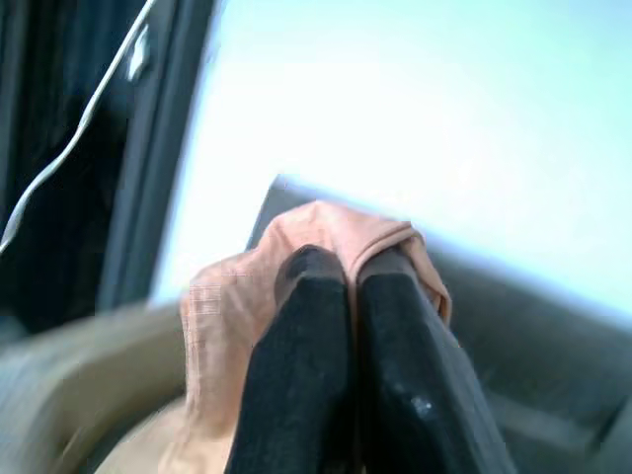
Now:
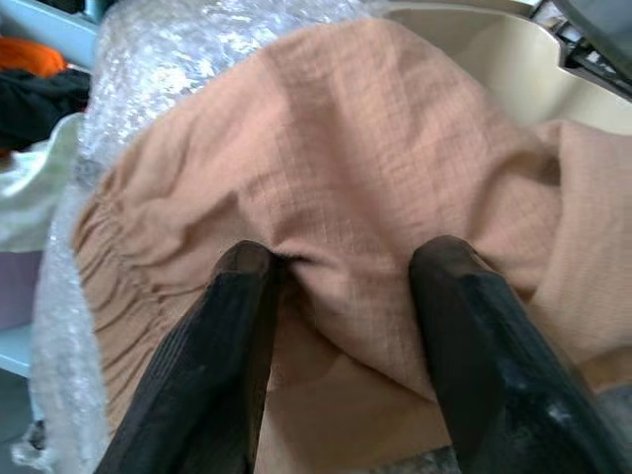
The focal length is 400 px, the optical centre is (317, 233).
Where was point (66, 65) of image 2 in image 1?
out of view
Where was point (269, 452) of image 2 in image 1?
out of view
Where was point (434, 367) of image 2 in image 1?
on the gripper
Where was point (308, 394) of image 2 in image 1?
out of view
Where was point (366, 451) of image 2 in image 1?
out of view
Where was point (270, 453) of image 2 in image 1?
out of view
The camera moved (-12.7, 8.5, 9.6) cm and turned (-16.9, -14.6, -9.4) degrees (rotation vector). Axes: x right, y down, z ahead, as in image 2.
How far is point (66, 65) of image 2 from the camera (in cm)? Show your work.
In image 1: out of view, so can't triangulate
Estimated depth ≈ 50.5 cm
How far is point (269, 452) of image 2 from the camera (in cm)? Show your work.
In image 1: out of view, so can't triangulate
Estimated depth ≈ 8.9 cm
